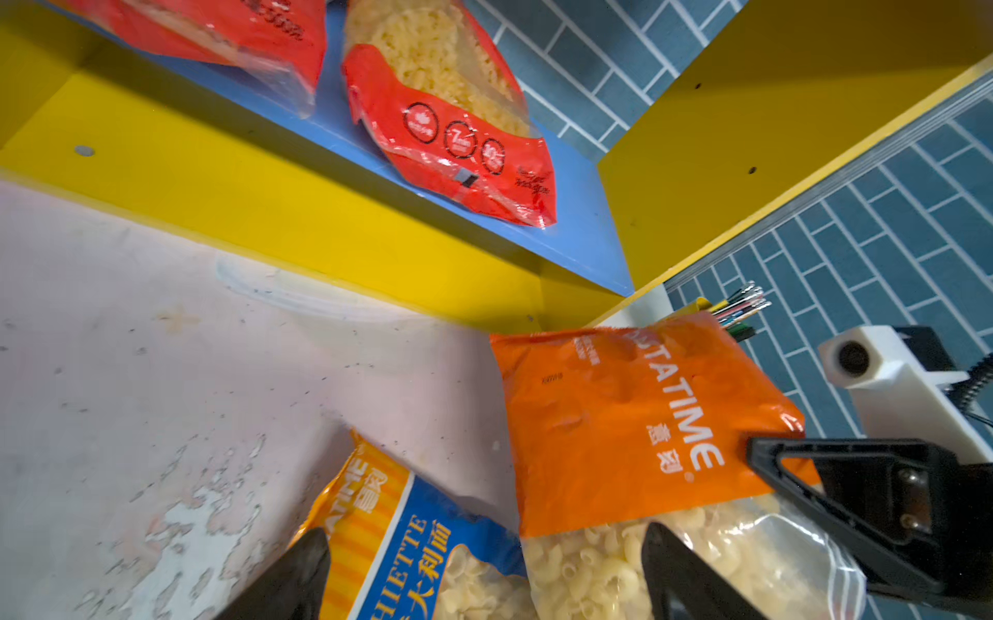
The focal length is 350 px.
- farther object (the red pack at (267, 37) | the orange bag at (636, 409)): The orange bag
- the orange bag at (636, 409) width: 0.16 m
